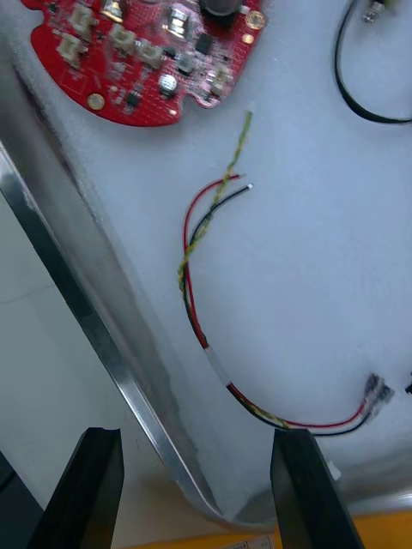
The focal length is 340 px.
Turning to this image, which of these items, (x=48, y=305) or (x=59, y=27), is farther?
(x=48, y=305)

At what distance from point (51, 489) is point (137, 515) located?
6.6 centimetres

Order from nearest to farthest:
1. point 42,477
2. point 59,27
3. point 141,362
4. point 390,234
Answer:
point 59,27, point 390,234, point 141,362, point 42,477

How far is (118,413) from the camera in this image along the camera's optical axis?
212 millimetres

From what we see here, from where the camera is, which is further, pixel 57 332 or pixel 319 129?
pixel 57 332

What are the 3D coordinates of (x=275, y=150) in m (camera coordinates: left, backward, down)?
(-0.033, -0.147, -0.054)

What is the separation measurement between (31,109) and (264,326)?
14.9cm

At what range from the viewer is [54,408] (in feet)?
0.713

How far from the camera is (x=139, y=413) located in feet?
0.568

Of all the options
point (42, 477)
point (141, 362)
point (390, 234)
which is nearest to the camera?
point (390, 234)

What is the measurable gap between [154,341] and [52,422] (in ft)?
0.333

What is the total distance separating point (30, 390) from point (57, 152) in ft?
0.491

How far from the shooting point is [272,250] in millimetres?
161

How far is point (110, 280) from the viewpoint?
170mm

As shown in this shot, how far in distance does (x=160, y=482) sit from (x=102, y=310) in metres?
0.144

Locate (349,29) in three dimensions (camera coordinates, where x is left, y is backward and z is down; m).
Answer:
(-0.059, -0.130, -0.095)

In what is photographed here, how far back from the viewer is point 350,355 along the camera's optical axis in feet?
0.571

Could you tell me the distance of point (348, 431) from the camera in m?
0.186

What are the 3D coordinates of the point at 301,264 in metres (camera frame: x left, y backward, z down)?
(-0.049, -0.162, -0.005)

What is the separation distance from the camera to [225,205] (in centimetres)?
15.7

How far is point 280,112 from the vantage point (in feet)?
0.466

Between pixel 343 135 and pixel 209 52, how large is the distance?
6.4cm

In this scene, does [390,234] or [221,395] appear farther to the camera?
[221,395]
